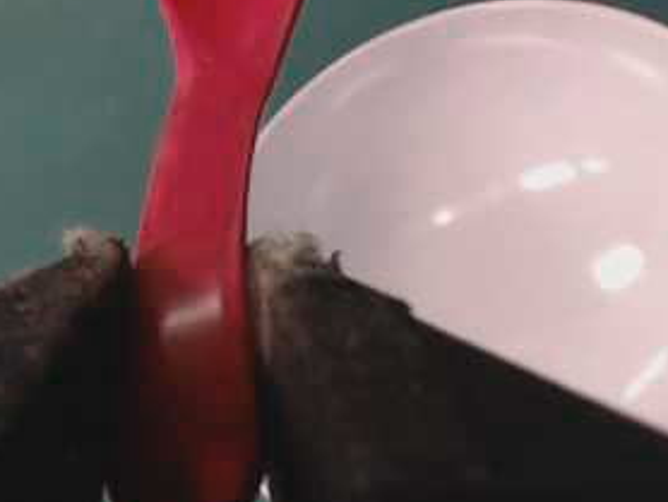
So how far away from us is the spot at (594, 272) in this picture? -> The z-distance from the camera to the spot at (594, 272) is 0.429 m.
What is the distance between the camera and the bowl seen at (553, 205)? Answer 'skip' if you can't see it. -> In this image, the depth of the bowl seen at (553, 205) is roughly 0.437 m.
